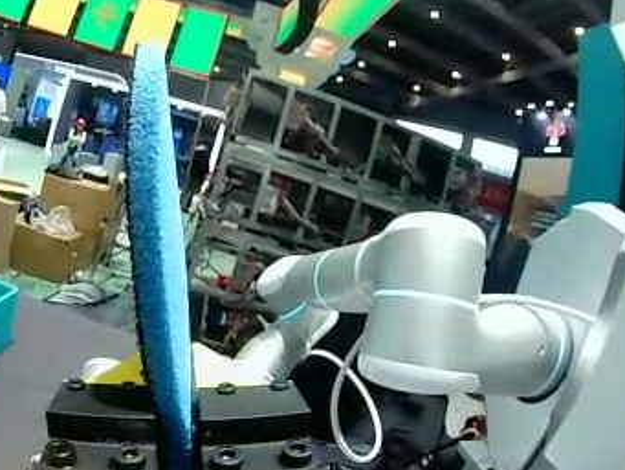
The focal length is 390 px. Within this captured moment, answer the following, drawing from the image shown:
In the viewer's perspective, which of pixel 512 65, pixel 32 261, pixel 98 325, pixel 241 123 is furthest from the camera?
pixel 512 65

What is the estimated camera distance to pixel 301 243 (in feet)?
8.105

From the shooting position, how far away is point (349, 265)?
0.503 metres

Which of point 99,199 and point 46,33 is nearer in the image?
point 99,199

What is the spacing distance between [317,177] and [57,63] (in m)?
6.010

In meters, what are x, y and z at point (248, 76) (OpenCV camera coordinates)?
(-0.348, -0.939, 2.155)

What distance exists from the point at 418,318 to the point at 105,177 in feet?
11.298

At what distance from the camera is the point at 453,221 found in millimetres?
381

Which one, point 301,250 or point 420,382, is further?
point 301,250

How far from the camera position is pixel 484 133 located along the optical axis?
280.68 inches

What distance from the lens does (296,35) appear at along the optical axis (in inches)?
253.35

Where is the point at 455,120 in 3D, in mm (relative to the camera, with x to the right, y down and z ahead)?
(3115, -2231, 7513)

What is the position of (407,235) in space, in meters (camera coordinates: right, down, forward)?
(0.099, 0.002, 0.391)

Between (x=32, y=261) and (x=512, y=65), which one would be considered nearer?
(x=32, y=261)

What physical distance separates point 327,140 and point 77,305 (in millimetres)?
2089

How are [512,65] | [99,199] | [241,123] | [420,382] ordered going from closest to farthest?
[420,382]
[241,123]
[99,199]
[512,65]

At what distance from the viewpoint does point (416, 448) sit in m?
2.144

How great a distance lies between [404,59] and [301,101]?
6202 mm

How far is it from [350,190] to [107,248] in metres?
2.405

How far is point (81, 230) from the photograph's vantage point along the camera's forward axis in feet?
9.052

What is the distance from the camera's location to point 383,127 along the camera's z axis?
2402 mm

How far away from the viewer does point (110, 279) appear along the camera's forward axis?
311.0 cm

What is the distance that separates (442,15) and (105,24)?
243.11 inches
